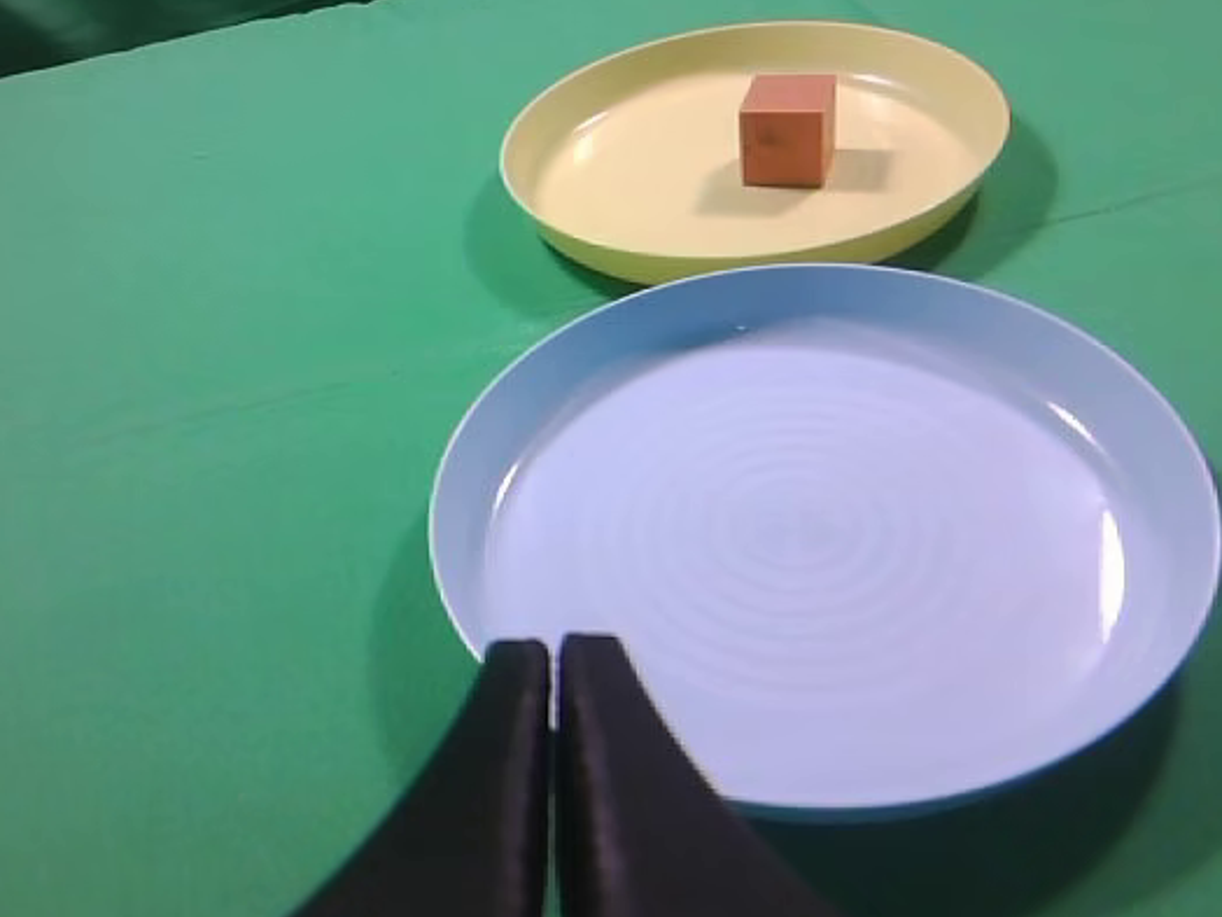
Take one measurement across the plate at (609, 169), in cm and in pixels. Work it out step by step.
Physical size ≈ 19.5 cm
Edge pixels: (502, 174), (1010, 122)
Size in the image = √((1010 − 502)² + (174 − 122)²) = 511 px
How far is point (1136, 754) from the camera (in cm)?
26.0
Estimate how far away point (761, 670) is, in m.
0.284
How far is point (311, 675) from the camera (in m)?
0.309
